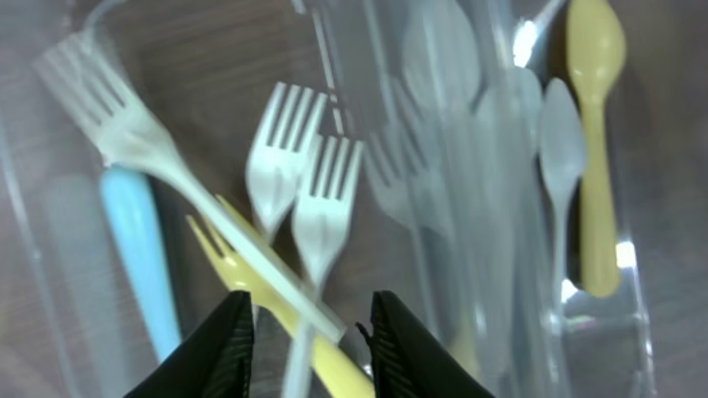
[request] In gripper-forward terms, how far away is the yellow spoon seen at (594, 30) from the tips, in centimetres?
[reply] Projected onto the approach axis, the distance from the fingertips to the yellow spoon seen at (594, 30) comes to 15.2 centimetres.
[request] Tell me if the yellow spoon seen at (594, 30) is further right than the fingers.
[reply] Yes.
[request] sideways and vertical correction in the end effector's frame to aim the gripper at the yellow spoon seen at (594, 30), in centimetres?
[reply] To line the gripper up with the yellow spoon seen at (594, 30) in its own frame, it should move 14.0 centimetres right and 3.4 centimetres up.
